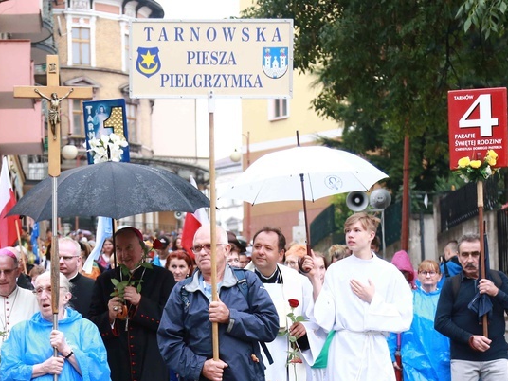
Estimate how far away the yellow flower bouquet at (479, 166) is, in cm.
1042.2
